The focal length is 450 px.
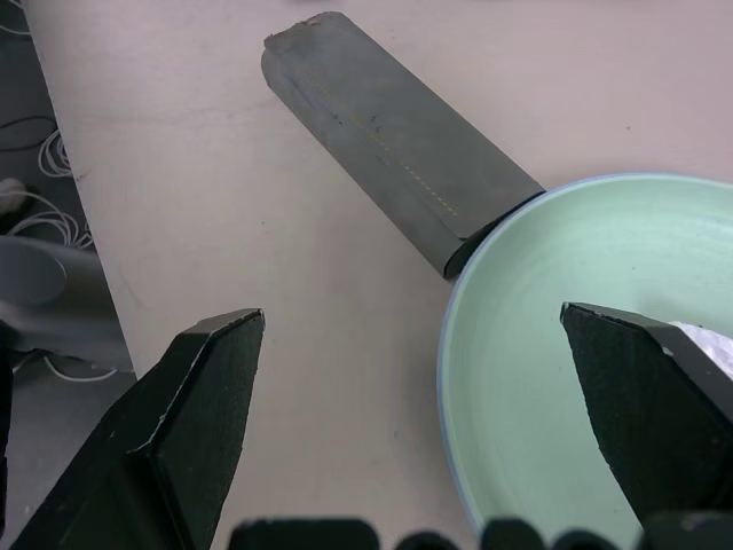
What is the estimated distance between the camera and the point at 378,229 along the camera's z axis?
18.9 cm

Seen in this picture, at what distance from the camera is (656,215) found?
0.17 metres

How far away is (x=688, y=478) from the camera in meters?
0.06

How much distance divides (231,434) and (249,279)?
0.10 metres

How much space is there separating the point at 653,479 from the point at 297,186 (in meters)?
0.17

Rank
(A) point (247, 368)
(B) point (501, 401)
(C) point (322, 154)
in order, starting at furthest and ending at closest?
(C) point (322, 154)
(B) point (501, 401)
(A) point (247, 368)

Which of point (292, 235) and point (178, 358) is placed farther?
point (292, 235)

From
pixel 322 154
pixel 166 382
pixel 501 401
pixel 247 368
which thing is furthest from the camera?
pixel 322 154

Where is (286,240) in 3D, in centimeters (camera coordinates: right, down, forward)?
(-3.1, -1.5, 18.7)

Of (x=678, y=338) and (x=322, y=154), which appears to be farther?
(x=322, y=154)

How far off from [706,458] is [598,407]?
2.5 centimetres

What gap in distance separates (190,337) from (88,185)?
0.520 ft

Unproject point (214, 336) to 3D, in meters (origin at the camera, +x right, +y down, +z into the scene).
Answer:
(-0.024, 0.010, 0.075)

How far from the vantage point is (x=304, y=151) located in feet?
0.68

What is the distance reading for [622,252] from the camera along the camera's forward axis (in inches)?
6.81

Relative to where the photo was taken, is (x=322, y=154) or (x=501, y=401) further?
(x=322, y=154)

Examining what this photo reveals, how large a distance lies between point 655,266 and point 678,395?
0.416 feet

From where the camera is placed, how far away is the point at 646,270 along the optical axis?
0.17m

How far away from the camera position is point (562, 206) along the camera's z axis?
16.8cm

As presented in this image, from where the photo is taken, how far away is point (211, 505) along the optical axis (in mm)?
70

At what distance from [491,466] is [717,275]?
0.12m

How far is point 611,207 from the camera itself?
0.17 meters

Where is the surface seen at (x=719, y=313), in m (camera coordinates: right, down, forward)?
(0.131, 0.014, 0.163)
